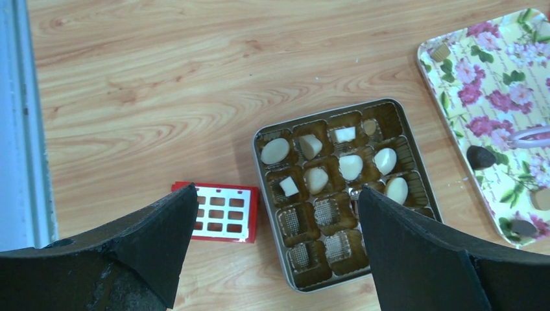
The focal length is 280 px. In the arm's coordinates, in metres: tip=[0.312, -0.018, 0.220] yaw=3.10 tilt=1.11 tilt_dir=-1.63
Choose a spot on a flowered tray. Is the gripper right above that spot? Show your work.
Flowered tray: pixel (490, 81)
Spot straight below the gripper: (272, 205)
Offset right in the picture ≈ 0.309 m
Offset up in the picture ≈ 0.180 m
Picture right, in the arm's axes = (cos(yaw), sin(yaw)) = (cos(3.10), sin(3.10)) = (-0.999, 0.042)
Picture up, in the arm's axes = (-sin(yaw), cos(yaw)) = (-0.042, -0.999)
Move = offset right × picture right + offset up × picture up = 0.309 × (-0.999, 0.042) + 0.180 × (-0.042, -0.999) = (-0.316, -0.167) m
New position = tip + move = (0.312, -0.018) + (-0.316, -0.167) = (-0.004, -0.185) m
Length of the move = √((-0.316)² + (-0.167)²) = 0.357 m
Lined up (within 0.02 m)? 0.357 ≥ 0.02, so no
